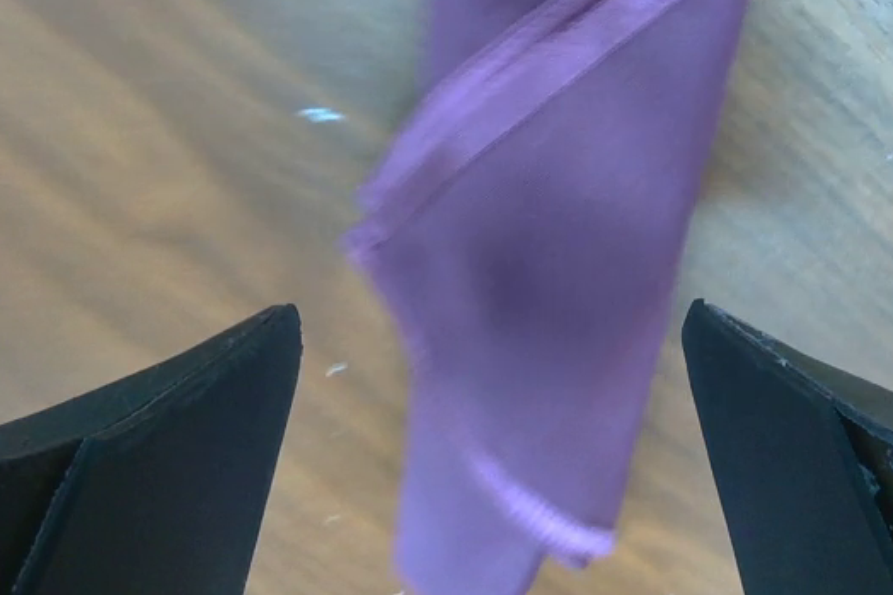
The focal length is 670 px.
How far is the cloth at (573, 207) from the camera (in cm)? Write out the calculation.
Real size ≈ 7.7 cm
Edge pixels: (380, 168), (685, 231)
Size in the image = √((685 - 380)² + (231 - 168)²) = 311 px
Distance = focal length · real size / size in the image = 670 · 7.7 / 311 = 16.6 cm
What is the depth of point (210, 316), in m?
0.220
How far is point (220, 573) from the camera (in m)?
0.108
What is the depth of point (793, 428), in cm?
9.6
